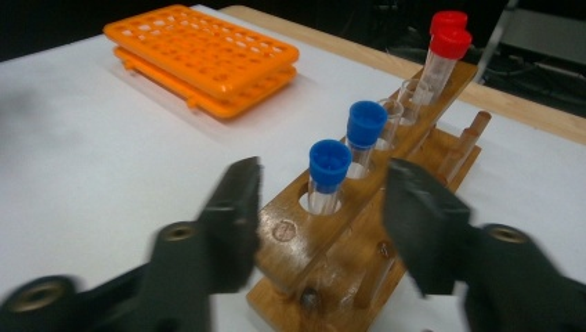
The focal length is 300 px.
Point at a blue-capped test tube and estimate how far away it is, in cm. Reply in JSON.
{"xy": [331, 158], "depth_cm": 12.3}
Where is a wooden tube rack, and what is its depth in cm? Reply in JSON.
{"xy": [315, 256], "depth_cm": 12.6}
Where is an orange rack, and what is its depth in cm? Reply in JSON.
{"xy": [223, 65], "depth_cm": 32.8}
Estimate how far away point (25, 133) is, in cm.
31.2
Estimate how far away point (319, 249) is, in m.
0.128
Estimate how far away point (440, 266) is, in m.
0.072
